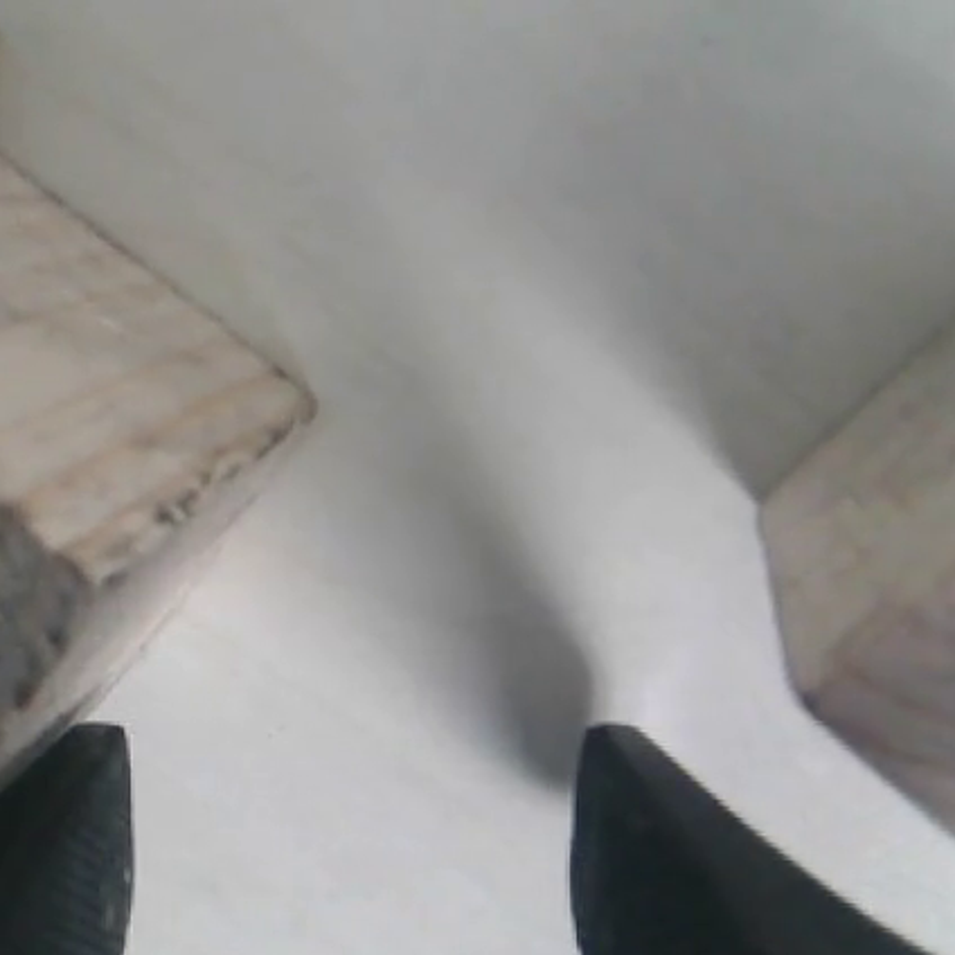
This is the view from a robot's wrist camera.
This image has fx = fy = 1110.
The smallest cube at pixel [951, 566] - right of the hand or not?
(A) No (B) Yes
B
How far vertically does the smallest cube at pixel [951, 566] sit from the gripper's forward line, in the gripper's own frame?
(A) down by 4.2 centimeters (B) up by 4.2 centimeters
B
